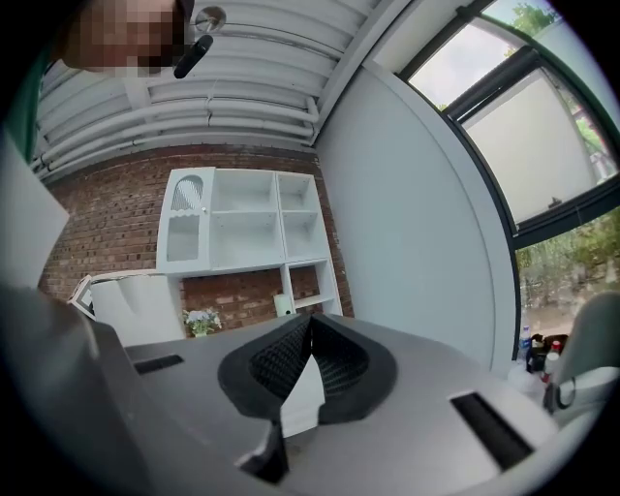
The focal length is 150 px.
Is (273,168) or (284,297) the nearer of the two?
(284,297)

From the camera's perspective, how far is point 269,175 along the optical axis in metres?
0.985

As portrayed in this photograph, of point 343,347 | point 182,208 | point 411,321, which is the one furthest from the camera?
point 411,321

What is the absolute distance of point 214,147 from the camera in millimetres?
1182

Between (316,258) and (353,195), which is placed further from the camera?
(353,195)

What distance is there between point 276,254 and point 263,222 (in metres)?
0.245

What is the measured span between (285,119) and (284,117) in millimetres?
23

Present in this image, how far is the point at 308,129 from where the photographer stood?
127.6 centimetres

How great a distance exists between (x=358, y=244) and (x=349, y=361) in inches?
46.52

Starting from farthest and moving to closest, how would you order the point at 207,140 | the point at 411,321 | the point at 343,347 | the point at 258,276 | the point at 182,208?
the point at 207,140, the point at 258,276, the point at 411,321, the point at 182,208, the point at 343,347

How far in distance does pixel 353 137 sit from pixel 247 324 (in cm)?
175.6

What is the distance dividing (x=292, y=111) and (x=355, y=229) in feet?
3.953

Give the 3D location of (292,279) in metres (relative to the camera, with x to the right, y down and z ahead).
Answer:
(-0.155, 0.285, 1.126)

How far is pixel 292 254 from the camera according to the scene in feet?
3.683

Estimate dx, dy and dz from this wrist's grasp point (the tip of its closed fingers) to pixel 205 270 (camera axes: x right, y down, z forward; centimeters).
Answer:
(-54.1, 8.9, 54.7)

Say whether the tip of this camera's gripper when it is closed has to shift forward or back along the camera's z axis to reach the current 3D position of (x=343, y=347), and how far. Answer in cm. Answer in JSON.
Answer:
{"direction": "back", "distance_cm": 3.6}

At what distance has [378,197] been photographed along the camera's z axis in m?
0.989

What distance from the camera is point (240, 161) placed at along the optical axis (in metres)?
1.253

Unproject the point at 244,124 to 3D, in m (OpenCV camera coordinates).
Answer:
(-0.615, -1.091, 1.050)

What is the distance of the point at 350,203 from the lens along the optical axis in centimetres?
124.6

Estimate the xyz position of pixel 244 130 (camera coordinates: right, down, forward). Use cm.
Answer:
(-66.1, -111.4, 115.1)

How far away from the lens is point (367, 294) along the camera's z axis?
1113mm

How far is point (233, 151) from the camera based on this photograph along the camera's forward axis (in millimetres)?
1256

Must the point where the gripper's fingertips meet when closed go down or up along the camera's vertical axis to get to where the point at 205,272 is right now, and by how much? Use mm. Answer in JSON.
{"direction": "down", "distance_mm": 112}

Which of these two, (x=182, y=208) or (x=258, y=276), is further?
(x=258, y=276)

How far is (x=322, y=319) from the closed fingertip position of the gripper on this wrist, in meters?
0.018

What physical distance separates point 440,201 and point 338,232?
90.8 cm
